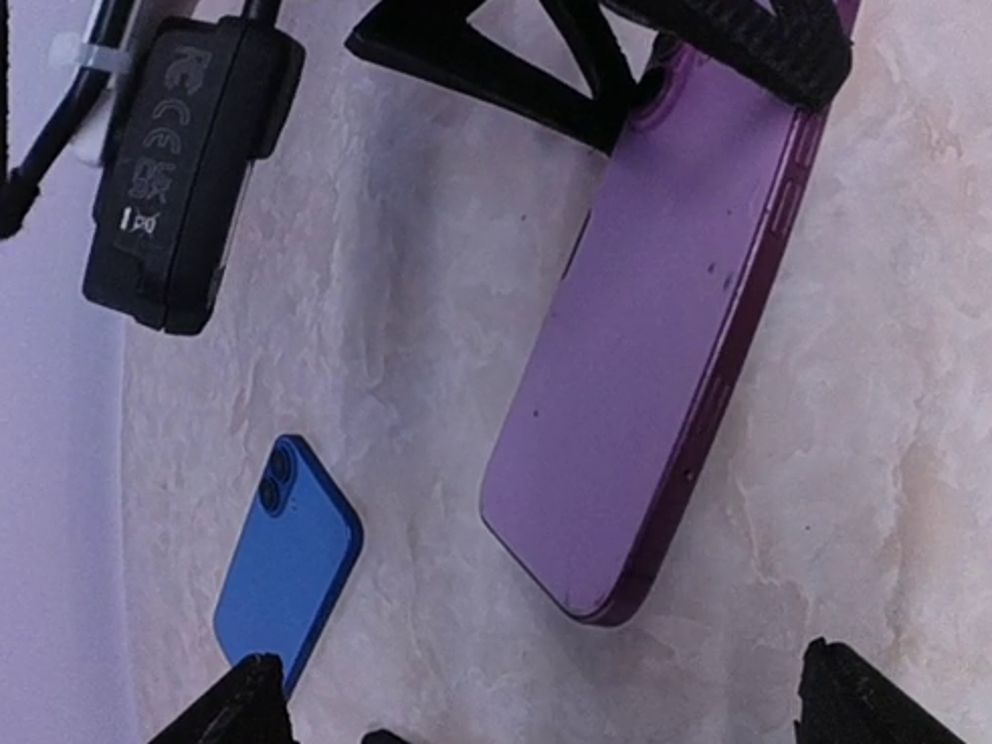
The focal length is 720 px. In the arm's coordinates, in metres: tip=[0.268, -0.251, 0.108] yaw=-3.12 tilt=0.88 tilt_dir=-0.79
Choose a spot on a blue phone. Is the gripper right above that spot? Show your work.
Blue phone: pixel (302, 534)
Going straight down, the gripper lands at: (789, 571)
Gap right in the picture ≈ -0.208 m
Gap up in the picture ≈ -0.005 m (as if seen from straight overhead; perspective puts the point's pixel above the landing spot)
Picture right, in the arm's axes = (cos(yaw), sin(yaw)) = (cos(-3.12), sin(-3.12)) = (-1.000, -0.022)
Picture up, in the arm's axes = (-sin(yaw), cos(yaw)) = (0.022, -1.000)
Move = gap right × picture right + gap up × picture up = -0.208 × (-1.000, -0.022) + (-0.005) × (0.022, -1.000) = (0.208, 0.010) m
New position = tip + move = (0.268, -0.251) + (0.208, 0.010) = (0.476, -0.241) m
Length of the move = √(0.208² + 0.010²) = 0.208 m
Lined up (within 0.02 m)? 0.208 ≥ 0.02, so no
